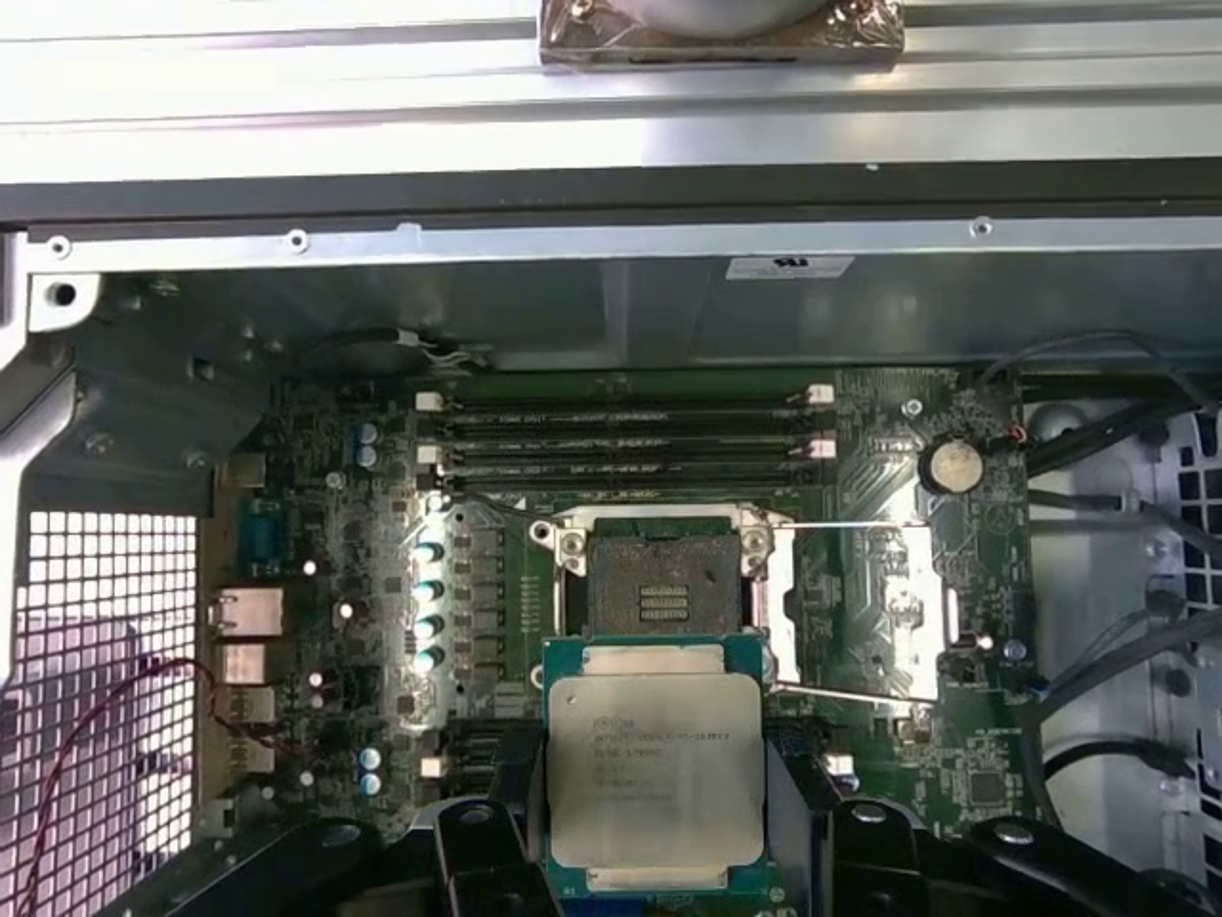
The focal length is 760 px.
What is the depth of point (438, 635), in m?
0.29
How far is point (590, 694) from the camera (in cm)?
15.4
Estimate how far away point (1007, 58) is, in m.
0.34
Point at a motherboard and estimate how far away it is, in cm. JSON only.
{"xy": [799, 539], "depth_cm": 29.5}
